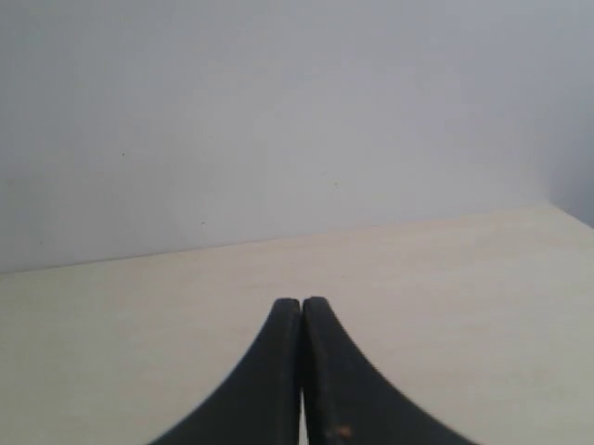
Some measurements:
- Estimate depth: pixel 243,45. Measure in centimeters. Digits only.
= 60.1
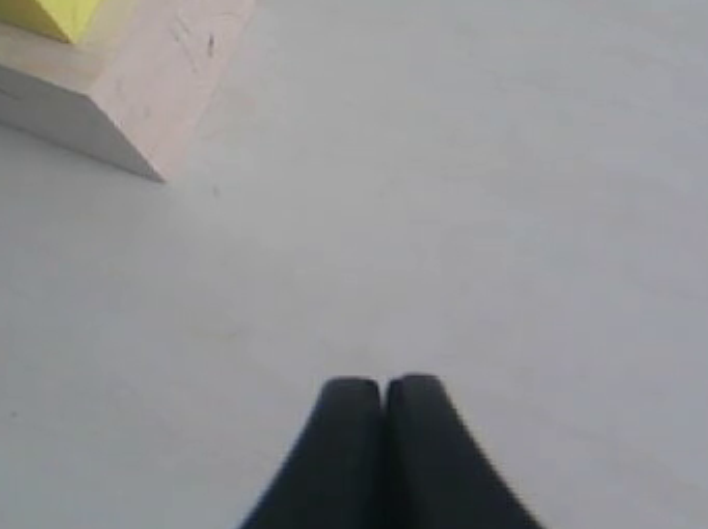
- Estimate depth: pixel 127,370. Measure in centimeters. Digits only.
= 34.9
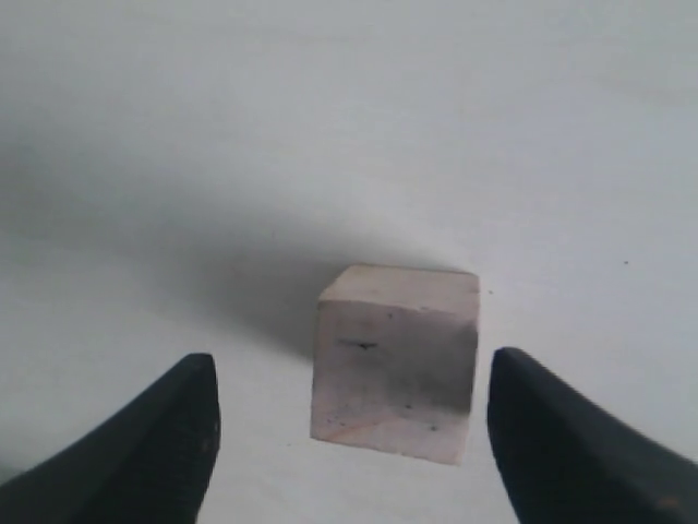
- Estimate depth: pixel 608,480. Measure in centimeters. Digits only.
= 6.8
